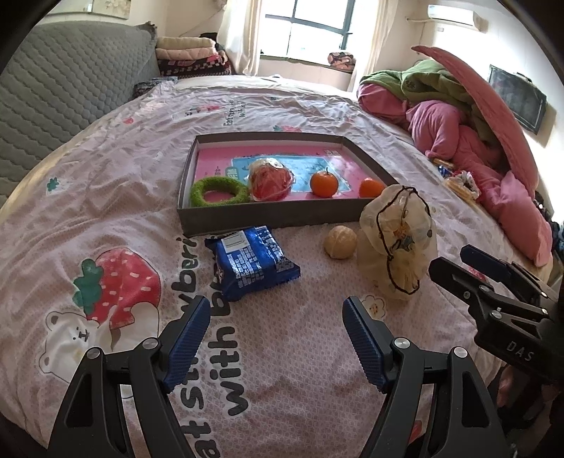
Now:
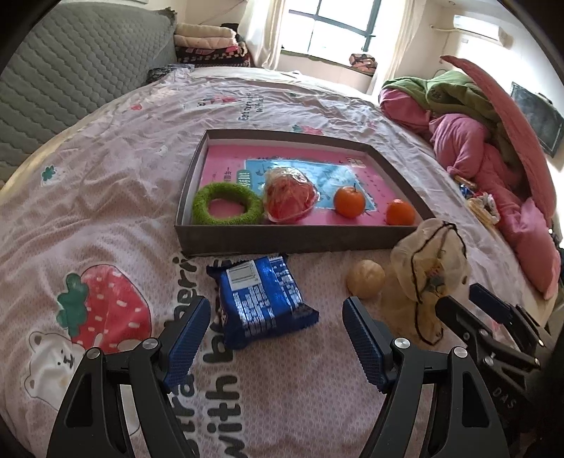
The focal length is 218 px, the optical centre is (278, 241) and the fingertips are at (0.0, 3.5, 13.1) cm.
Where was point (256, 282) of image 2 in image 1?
[245, 245]
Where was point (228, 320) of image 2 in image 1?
[225, 276]
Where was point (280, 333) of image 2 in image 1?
[268, 286]
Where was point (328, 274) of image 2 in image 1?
[307, 241]
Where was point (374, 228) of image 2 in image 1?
[344, 200]
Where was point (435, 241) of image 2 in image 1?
[398, 203]
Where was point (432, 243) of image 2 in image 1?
[395, 205]
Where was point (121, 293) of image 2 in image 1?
[134, 267]
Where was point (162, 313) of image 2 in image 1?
[170, 277]
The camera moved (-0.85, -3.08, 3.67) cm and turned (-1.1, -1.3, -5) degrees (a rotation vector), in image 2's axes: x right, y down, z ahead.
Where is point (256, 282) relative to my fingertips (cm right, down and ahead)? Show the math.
Same point in image 1: (245, 245)
Lens distortion: small
Without the rotation = (245, 245) rotated by (1.1, 1.3, 5) degrees = (250, 238)
Disparity in y = 238 − 282 = -44 px
Pixels from centre = 238 − 241 = -3 px
Depth = (focal length × move down − pixels from centre × move ahead) / disparity = (218 × (-3.08) − (-3) × 3.67) / (-44) = (-671.44 − (-11.01)) / (-44) = -660.43 / (-44) = 15.0 cm
Right of the camera = (x − centre x) × depth / focal length = (256 − 278) × 15.0 / 218 = -1.5 cm
Down from the camera = (y − centre y) × depth / focal length = (282 − 241) × 15.0 / 218 = 2.8 cm
From the fingertips = (right, down, depth) − fingertips = (-1.5, 2.8, 15.0) − (0.0, 3.5, 13.1) = (-1.5, -0.7, 1.9) cm
If I closed now, would that point be between the fingertips? no
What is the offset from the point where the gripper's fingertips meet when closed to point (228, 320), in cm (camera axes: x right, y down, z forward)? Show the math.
Same point in image 1: (225, 276)
Lens distortion: too large to triangulate
Estimated depth ≈ 13.2 cm
Right of the camera ≈ -3.2 cm
Down from the camera ≈ 5.1 cm
From the fingertips = (right, down, depth) − fingertips = (-3.2, 5.1, 13.2) − (0.0, 3.5, 13.1) = (-3.2, 1.6, 0.1) cm
If I closed now, would that point be between the fingertips? maybe
